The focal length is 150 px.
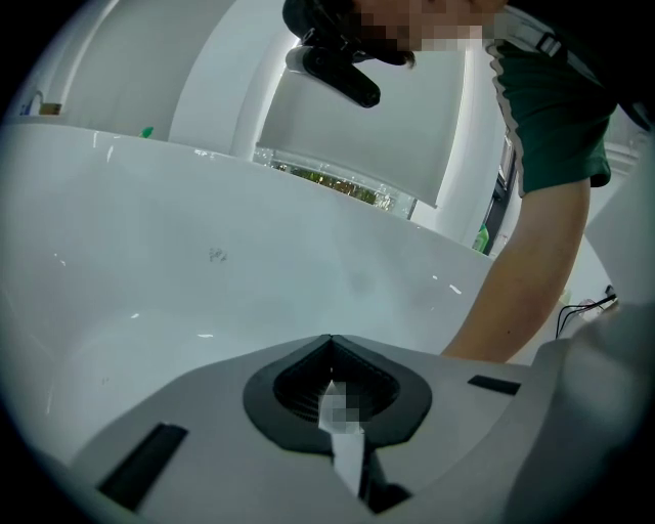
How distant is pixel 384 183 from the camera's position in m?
0.526

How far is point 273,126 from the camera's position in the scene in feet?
1.280

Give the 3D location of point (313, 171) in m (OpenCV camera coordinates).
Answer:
(-0.093, -0.559, 0.870)

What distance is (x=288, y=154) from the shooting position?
1.433 feet

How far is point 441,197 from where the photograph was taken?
1.904 feet

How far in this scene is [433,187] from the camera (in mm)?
564

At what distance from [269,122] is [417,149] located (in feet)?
1.810

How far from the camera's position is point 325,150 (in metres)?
0.452

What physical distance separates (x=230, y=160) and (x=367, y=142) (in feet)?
1.486

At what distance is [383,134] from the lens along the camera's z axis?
1.475ft

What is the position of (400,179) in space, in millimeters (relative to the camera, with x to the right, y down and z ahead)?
(279, -322, 529)

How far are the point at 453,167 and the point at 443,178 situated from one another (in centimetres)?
7.0

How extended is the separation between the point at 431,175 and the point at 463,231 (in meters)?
0.271

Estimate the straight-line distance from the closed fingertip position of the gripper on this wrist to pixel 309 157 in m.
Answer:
0.533

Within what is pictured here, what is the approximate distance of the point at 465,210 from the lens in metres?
0.482

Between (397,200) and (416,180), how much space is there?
0.340 meters

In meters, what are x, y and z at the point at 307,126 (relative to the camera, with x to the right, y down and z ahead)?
(-0.070, -0.445, 0.408)

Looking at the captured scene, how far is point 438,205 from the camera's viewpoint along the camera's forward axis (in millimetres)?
597
